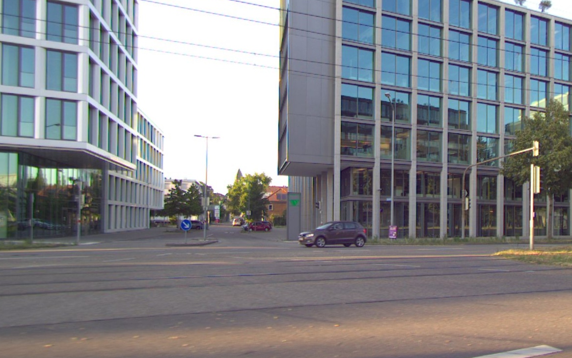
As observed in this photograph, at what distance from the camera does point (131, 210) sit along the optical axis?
73771mm

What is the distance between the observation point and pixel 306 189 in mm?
64618

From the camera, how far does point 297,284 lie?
8.92 m

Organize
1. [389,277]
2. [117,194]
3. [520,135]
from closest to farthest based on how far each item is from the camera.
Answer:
[389,277]
[520,135]
[117,194]

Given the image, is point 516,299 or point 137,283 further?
point 137,283

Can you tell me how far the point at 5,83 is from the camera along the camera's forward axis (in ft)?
122

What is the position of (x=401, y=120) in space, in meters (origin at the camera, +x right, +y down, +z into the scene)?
(11.45, -5.52, 46.94)

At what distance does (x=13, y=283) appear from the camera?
9560 mm

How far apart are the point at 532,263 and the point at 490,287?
5.06 metres

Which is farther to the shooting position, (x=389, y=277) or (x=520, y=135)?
(x=520, y=135)

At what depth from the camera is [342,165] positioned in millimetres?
49634

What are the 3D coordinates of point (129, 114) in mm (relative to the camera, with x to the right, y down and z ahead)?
(-16203, -6392, 54302)

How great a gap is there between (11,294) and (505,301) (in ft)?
25.8

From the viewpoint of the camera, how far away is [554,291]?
8255 millimetres

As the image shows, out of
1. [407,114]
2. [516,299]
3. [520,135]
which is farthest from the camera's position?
[407,114]

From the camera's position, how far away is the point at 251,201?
7309 centimetres

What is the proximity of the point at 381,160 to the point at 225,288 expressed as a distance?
39010 millimetres

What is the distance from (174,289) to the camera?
8626 millimetres

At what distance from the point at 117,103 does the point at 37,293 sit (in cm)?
4341

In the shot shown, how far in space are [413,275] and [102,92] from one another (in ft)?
129

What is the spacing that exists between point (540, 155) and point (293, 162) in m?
22.2

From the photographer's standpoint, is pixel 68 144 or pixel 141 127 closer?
pixel 68 144

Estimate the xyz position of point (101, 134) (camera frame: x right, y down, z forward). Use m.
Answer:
(-15.29, -3.56, 43.60)
